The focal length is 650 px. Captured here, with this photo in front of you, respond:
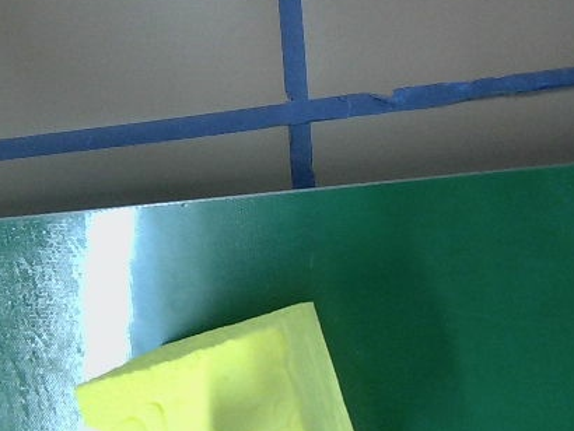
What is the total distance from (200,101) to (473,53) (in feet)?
0.396

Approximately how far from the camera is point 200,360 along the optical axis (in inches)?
6.33

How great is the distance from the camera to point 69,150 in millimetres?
310

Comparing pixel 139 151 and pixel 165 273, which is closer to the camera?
pixel 165 273

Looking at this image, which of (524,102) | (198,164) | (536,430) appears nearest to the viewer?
(536,430)

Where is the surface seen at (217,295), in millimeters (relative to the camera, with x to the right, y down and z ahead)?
(-24, 28, 224)

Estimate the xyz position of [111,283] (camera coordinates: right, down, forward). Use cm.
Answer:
(-6.3, 2.4, 23.2)

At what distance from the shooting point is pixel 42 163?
12.29 inches

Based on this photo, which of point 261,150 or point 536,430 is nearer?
point 536,430

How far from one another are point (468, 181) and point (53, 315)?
0.154 m

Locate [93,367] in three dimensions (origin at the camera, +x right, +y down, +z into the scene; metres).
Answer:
(-0.070, 0.055, 0.233)

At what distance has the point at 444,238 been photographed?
0.210 metres

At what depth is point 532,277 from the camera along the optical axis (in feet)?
0.675

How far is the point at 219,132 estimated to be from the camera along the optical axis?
0.296 m

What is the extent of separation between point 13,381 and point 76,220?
0.215ft

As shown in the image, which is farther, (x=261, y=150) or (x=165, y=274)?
(x=261, y=150)

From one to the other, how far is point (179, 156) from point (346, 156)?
0.251 feet

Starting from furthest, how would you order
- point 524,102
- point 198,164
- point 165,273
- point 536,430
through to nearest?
point 198,164, point 524,102, point 165,273, point 536,430

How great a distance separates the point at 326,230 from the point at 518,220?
6.1cm

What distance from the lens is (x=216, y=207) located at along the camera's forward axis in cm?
22.4

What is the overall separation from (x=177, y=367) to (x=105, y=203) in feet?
0.528

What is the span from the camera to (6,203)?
0.316m

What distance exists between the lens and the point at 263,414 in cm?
15.8
